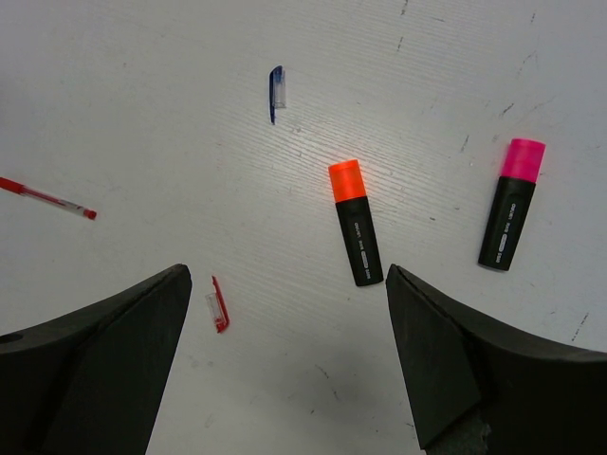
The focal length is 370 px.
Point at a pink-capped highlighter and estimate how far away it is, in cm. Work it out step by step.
Location: (525, 154)
Edge pixels: (492, 268), (529, 139)
Size in pixels = √((529 − 492)² + (268 − 139)²) = 134 px
Actual size ≈ 10.6 cm
Distance = focal length × actual size ÷ size in pixels = 370 × 10.6 ÷ 134 = 29.3 cm
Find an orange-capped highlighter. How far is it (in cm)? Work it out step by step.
Location: (348, 191)
Edge pixels: (342, 163), (371, 284)
Size in pixels = √((371 − 342)² + (284 − 163)²) = 124 px
Actual size ≈ 10.4 cm
Distance = focal length × actual size ÷ size in pixels = 370 × 10.4 ÷ 124 = 31.0 cm
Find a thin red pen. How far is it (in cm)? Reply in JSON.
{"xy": [9, 185], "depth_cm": 37.5}
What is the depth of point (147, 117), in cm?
35.7
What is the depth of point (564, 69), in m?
0.30
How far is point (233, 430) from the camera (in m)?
0.33
